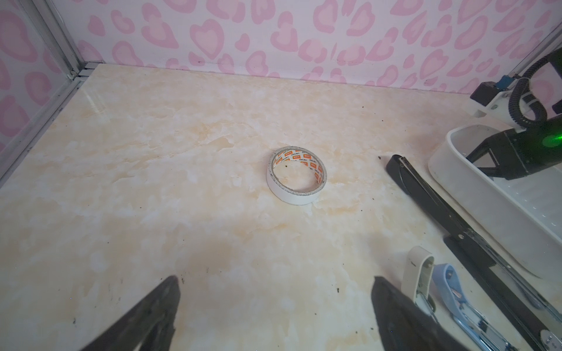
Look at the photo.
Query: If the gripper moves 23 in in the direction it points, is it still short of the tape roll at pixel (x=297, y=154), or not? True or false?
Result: False
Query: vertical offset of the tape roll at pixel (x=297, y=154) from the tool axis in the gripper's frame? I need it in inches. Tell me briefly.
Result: You'd move 1.2 in down.
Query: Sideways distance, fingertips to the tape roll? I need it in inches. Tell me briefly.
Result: It's 1.7 in to the right.
